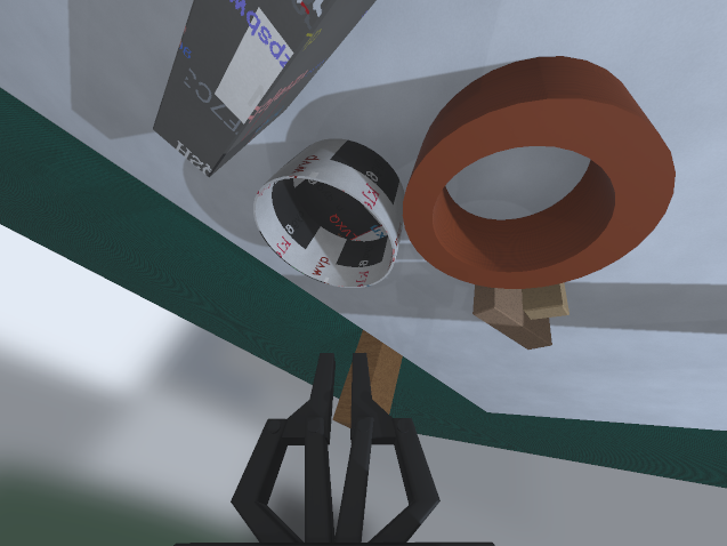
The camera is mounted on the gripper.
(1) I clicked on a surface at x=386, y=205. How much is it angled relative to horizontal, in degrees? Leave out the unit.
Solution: 87
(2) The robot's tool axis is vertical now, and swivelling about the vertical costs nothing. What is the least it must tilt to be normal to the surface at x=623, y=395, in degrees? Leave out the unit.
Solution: 0
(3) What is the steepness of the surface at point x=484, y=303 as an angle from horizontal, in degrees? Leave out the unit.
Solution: 89
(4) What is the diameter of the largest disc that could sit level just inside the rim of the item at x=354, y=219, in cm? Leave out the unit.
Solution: 10
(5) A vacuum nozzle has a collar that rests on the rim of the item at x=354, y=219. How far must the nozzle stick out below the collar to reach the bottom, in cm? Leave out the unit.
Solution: 5
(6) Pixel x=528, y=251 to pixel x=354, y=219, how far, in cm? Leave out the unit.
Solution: 13
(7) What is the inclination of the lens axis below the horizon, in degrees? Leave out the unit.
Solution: 35
